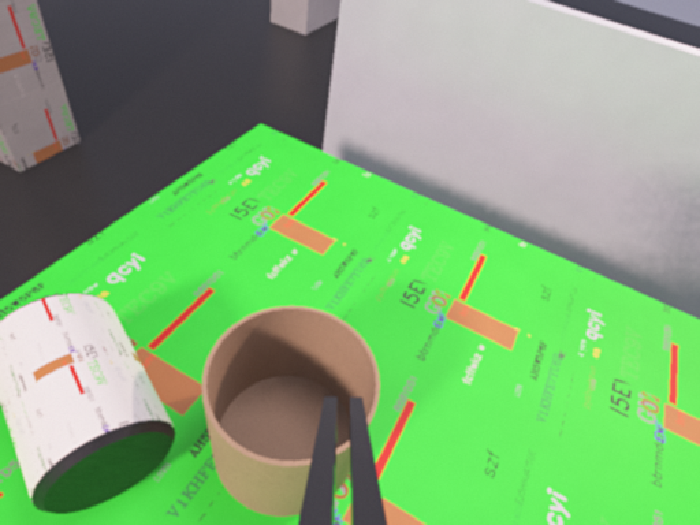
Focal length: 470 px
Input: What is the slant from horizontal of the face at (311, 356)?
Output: 90°.
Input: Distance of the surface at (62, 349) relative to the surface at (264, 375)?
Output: 130 millimeters.
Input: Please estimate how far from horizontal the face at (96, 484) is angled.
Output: 90°.
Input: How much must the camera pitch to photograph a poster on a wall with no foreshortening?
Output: 46°.
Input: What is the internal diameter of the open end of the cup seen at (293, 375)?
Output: 92 millimeters.
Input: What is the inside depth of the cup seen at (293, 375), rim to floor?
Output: 82 millimeters.
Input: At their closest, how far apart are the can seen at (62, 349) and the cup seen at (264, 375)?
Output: 19 millimeters.
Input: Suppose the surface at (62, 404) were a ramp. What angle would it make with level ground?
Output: 10°.
